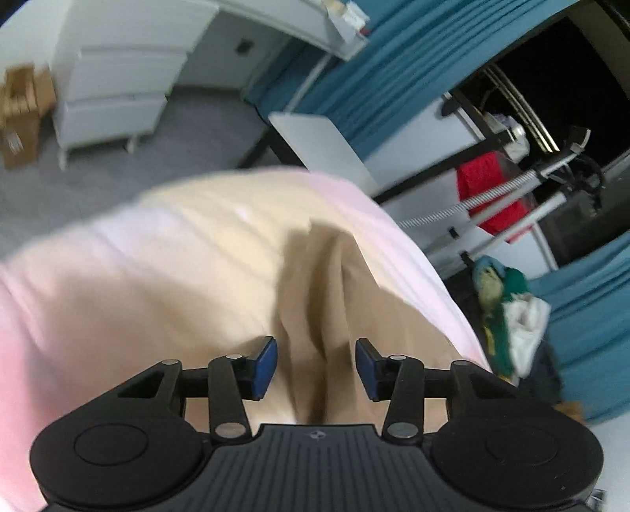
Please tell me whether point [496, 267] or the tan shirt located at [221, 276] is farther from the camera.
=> Point [496, 267] is the more distant one.
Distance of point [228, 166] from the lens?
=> Somewhere near 114.9 cm.
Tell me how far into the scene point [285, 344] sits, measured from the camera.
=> I'd say 17.0 cm.
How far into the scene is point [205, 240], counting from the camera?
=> Maybe 18.6 cm.
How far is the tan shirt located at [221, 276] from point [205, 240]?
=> Straight line: 2.9 cm.
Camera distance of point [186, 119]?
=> Its depth is about 110.4 cm.
